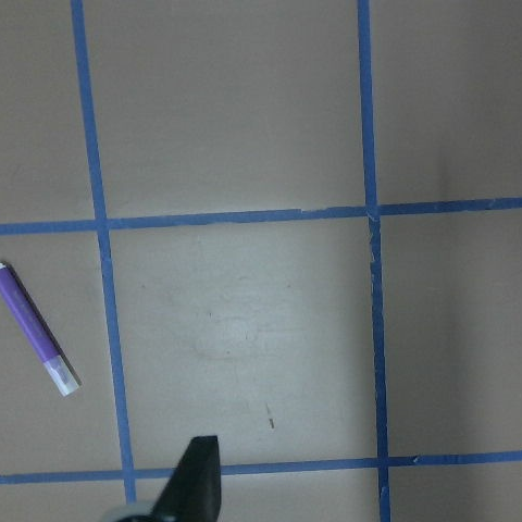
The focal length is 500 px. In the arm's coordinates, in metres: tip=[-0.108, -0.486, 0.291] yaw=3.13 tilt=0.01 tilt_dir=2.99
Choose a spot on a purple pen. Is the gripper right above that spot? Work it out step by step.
Purple pen: pixel (20, 307)
Spot straight below the gripper: (344, 289)
Error right in the picture ≈ -0.289 m
Error up in the picture ≈ -0.007 m
Picture right, in the arm's axes = (cos(yaw), sin(yaw)) = (cos(3.13), sin(3.13)) = (-1.000, 0.012)
Picture up, in the arm's axes = (-sin(yaw), cos(yaw)) = (-0.012, -1.000)
Move = error right * picture right + error up * picture up = -0.289 * (-1.000, 0.012) + (-0.007) * (-0.012, -1.000) = (0.289, 0.004) m
Target = tip + move = (-0.108, -0.486) + (0.289, 0.004) = (0.181, -0.482) m
Distance to move = sqrt(0.289^2 + 0.004^2) = 0.289 m
Lined up (within 0.02 m)? 0.289 >= 0.02, so no
